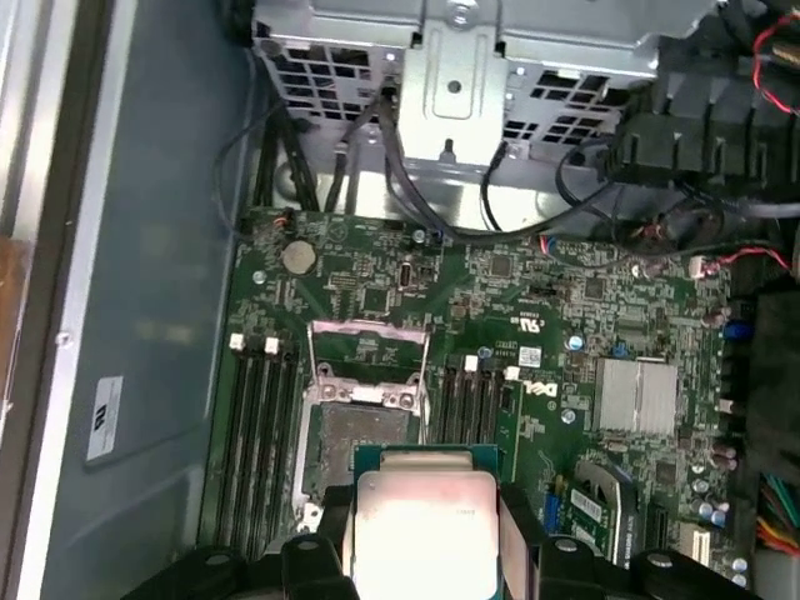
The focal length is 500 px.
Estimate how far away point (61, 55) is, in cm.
33.6
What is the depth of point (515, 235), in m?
0.296
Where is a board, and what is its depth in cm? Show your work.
Pixel: (506, 309)
Endpoints: (218, 379), (716, 420)
Size in the image = √((716 - 218)² + (420 - 379)²) = 500 px
True size ≈ 30.0 cm
Depth = focal length × true size / size in the image = 500 × 30.0 / 500 = 30.0 cm
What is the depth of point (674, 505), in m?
0.292
